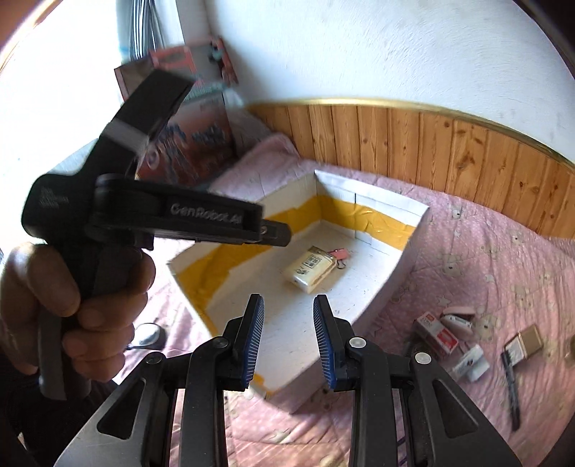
(1) how far is it the surface at [325, 262] to the surface at [137, 118]
No need to be exact.
Solution: 12 in
(2) how far is it the surface at [165, 88] to the surface at [345, 119]
No need to be exact.
Solution: 24 in
(3) how far is it the surface at [459, 311] to the surface at [331, 151]
No need to be exact.
Solution: 24 in
(4) what depth is the surface at [242, 365] at
No need to be exact.
Solution: 3 in
(5) What's the camera's distance to the surface at [325, 262]? No need to be exact.
Solution: 14 in
